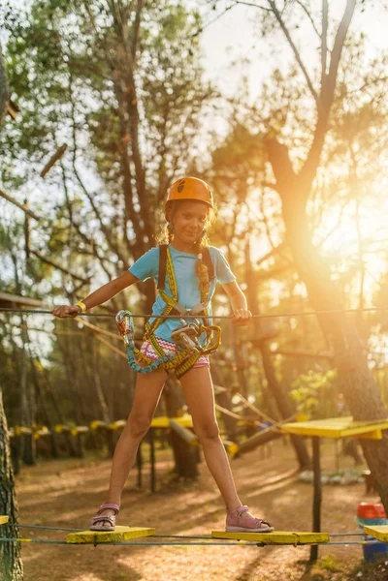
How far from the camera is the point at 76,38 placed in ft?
36.4

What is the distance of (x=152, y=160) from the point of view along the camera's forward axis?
13.4 metres

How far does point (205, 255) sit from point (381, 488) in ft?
11.4

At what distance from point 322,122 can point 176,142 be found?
7.18 metres

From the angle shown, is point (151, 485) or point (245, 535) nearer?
point (245, 535)

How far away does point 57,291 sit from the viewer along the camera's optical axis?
24.2 metres

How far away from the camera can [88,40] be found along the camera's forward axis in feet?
36.1

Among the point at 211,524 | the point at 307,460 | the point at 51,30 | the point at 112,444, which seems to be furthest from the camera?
the point at 112,444

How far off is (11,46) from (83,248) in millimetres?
5896

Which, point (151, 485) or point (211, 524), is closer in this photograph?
point (211, 524)

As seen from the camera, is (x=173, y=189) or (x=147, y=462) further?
(x=147, y=462)

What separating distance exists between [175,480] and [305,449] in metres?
3.20

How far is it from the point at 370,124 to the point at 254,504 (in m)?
6.87

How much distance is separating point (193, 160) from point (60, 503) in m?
7.48

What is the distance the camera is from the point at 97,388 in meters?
21.5

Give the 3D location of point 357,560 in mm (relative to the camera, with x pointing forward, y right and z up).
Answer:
(6570, 1578, -2608)

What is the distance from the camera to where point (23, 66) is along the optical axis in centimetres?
1238

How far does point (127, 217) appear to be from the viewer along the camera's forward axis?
13672 mm

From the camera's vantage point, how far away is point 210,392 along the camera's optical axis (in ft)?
12.0

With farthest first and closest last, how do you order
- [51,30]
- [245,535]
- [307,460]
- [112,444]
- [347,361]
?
[112,444], [307,460], [51,30], [347,361], [245,535]

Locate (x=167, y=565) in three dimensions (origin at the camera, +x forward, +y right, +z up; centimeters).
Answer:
(668, -26, -270)

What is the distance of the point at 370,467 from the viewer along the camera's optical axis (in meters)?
6.34

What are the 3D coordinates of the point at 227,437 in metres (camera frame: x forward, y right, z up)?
(16.09, 0.79, -3.48)
